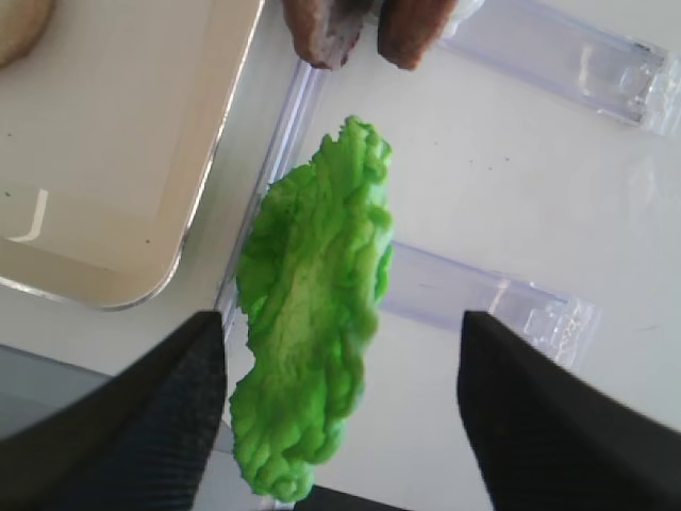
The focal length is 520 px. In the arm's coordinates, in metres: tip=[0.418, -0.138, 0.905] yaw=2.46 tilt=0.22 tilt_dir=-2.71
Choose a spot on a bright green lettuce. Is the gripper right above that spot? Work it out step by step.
Bright green lettuce: at (301, 279)
Where the gripper would land: (341, 345)
Error right in the image ≈ -0.008 m
Error up in the image ≈ 0.000 m
Image right, in the arm's axes = (cos(yaw), sin(yaw)) = (cos(2.46), sin(2.46)) = (-0.777, 0.630)
Image up, in the arm's axes = (-sin(yaw), cos(yaw)) = (-0.630, -0.777)
Move = error right × image right + error up × image up = -0.008 × (-0.777, 0.630) + 0.000 × (-0.630, -0.777) = (0.006, -0.005) m
Goal = tip + move = (0.418, -0.138) + (0.006, -0.005) = (0.424, -0.143) m
Distance to move = √(0.006² + (-0.005)²) = 0.008 m
Lined up (within 0.02 m)? 0.008 < 0.02, so yes
